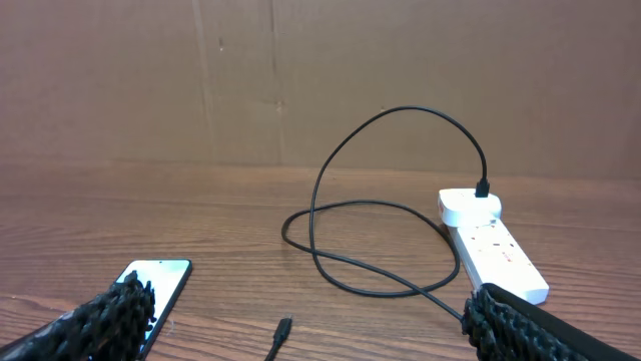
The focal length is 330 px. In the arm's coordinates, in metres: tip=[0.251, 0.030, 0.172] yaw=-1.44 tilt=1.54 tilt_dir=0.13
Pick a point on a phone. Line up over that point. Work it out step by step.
Phone: at (167, 272)
Going straight down, the gripper lands: below the picture
Gap right in the picture ~ -0.174 m
Gap up in the picture ~ 0.208 m
Picture right, in the arm's axes = (cos(yaw), sin(yaw)) = (cos(-1.44), sin(-1.44)) = (0.130, -0.991)
Picture up, in the arm's axes = (-sin(yaw), cos(yaw)) = (0.991, 0.130)
Move = gap right * picture right + gap up * picture up = -0.174 * (0.130, -0.991) + 0.208 * (0.991, 0.130) = (0.184, 0.199) m
Goal = tip + move = (0.251, 0.030) + (0.184, 0.199) = (0.435, 0.229) m
Length of the move = sqrt(0.184**2 + 0.199**2) = 0.271 m
Lined up already (within 0.02 m)? 0.271 >= 0.02, so no
